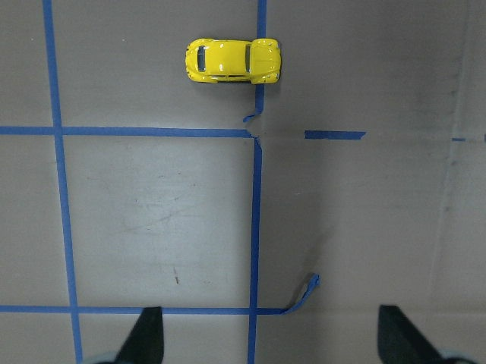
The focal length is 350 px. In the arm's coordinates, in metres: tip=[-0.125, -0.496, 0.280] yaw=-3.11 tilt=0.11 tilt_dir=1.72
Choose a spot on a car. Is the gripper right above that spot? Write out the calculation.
Car: pixel (215, 61)
Where the gripper would land: (251, 180)
Gap right in the image ~ -0.039 m
Gap up in the image ~ 0.138 m
Image right, in the arm's axes = (cos(yaw), sin(yaw)) = (cos(-3.11), sin(-3.11)) = (-1.000, -0.032)
Image up, in the arm's axes = (-sin(yaw), cos(yaw)) = (0.032, -1.000)
Move = gap right * image right + gap up * image up = -0.039 * (-1.000, -0.032) + 0.138 * (0.032, -1.000) = (0.043, -0.137) m
Goal = tip + move = (-0.125, -0.496) + (0.043, -0.137) = (-0.082, -0.633) m
Distance to move = sqrt(0.043**2 + (-0.137)**2) = 0.144 m
Lined up (within 0.02 m)? 0.144 >= 0.02, so no
